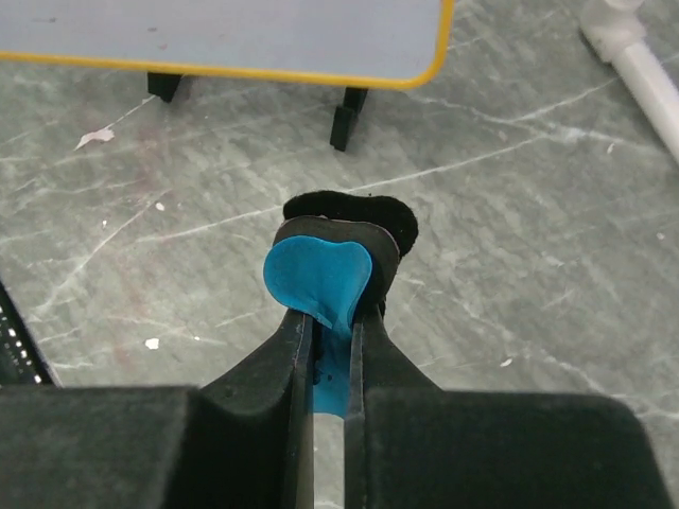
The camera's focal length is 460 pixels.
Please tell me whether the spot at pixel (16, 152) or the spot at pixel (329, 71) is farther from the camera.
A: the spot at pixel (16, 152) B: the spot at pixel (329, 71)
A
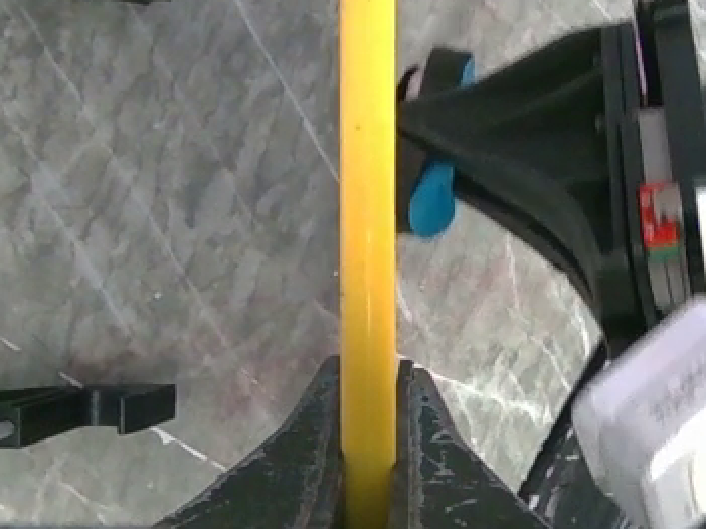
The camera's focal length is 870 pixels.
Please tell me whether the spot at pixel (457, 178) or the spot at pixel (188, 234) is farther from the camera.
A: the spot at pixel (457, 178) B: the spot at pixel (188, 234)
B
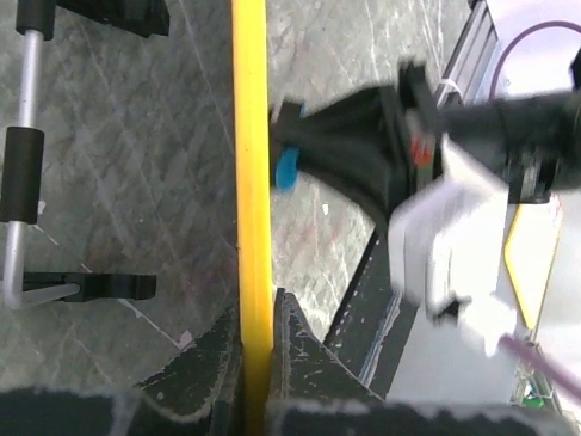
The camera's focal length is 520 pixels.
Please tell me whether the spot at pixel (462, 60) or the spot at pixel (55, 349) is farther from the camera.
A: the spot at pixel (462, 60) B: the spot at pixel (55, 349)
A
